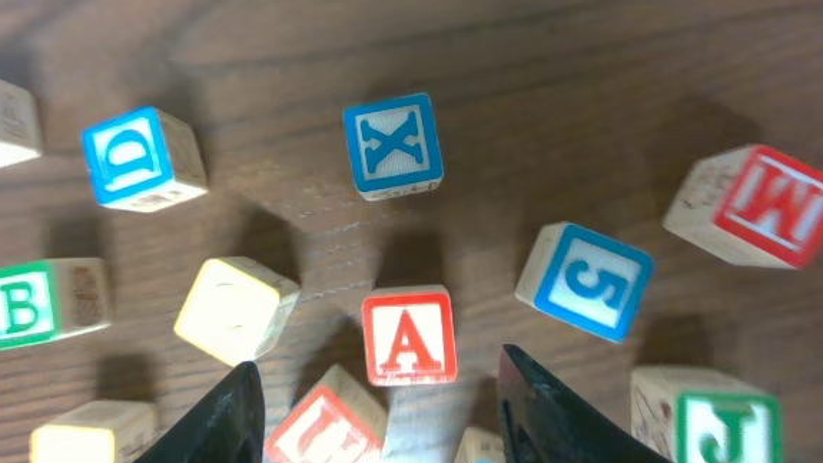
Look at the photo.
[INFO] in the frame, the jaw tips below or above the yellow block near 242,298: Below.
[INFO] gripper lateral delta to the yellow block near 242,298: Left: 0.043m.
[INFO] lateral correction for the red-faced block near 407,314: Right.
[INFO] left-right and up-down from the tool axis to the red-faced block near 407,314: Right: 0.014m, down: 0.020m.
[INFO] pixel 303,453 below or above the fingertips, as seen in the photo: Below.
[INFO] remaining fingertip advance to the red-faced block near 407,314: 0.056m.
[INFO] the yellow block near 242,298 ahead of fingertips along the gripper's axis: 0.064m.
